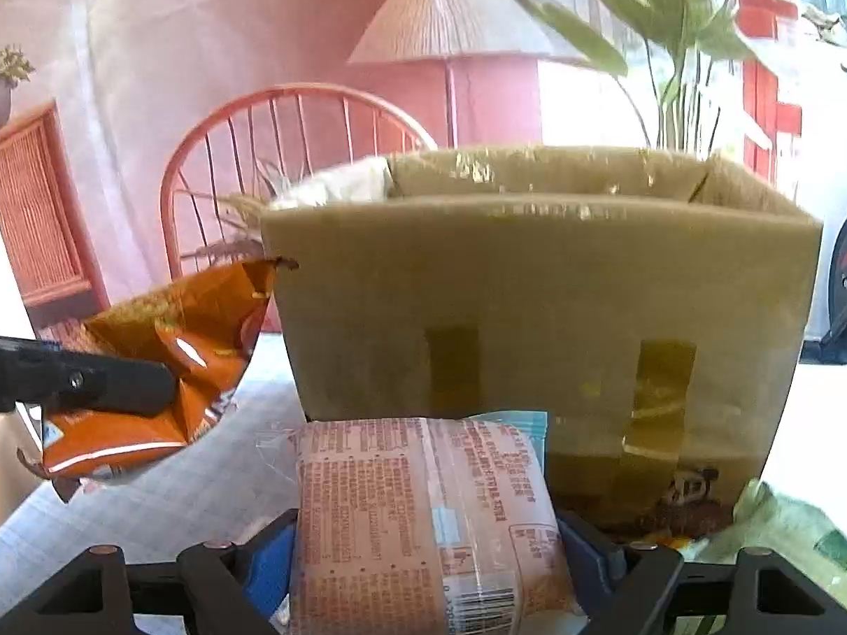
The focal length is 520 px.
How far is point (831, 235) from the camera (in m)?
1.19
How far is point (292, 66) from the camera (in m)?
0.51
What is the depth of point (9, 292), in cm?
66.2
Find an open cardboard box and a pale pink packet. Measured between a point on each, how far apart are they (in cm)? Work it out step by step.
Open cardboard box: pixel (545, 317), depth ≈ 24.3 cm
Pale pink packet: pixel (426, 542), depth ≈ 11.6 cm
Offset in the image plane ≈ 8.9 cm
Depth offset = 24.3 − 11.6 = 12.7 cm
Straight-line distance = √(offset in the image plane² + depth offset²) = √(8.9² + 12.7²) = 15.5 cm
